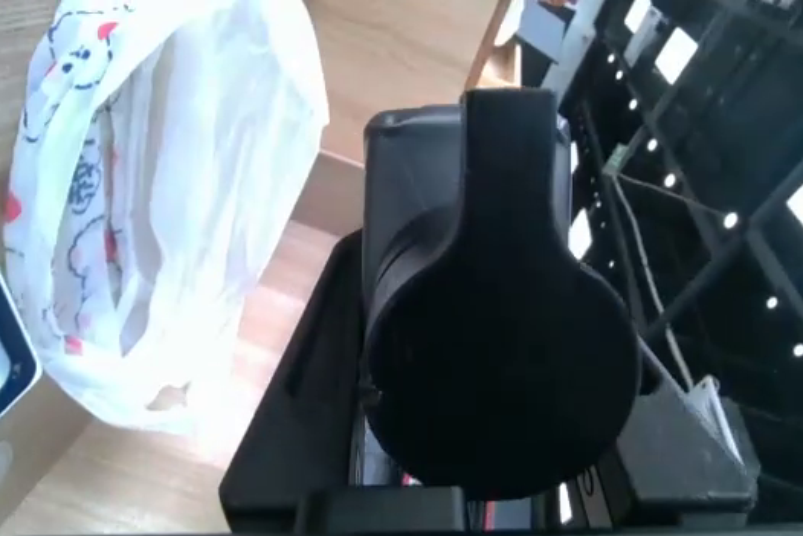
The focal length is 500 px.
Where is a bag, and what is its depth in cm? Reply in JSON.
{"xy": [176, 199], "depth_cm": 43.7}
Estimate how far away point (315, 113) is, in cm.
37.8
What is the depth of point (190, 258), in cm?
46.5
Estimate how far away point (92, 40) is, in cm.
26.0
